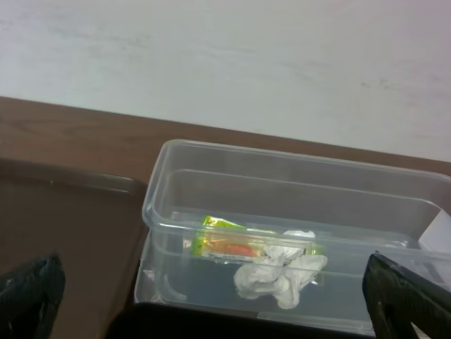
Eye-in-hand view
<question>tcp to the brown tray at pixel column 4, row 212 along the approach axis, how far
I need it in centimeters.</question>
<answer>20.8 cm in the pointing direction.</answer>
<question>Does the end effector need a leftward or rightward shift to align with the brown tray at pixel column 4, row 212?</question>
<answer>Confirmed: left.</answer>
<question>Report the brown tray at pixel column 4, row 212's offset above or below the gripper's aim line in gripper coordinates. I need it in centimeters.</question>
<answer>It's 11.0 cm down.</answer>
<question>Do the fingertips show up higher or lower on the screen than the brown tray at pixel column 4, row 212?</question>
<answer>In the shot, the fingertips appear lower than the brown tray at pixel column 4, row 212.</answer>
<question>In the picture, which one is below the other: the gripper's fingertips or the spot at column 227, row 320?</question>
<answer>The spot at column 227, row 320 appears below the gripper's fingertips in the picture.</answer>
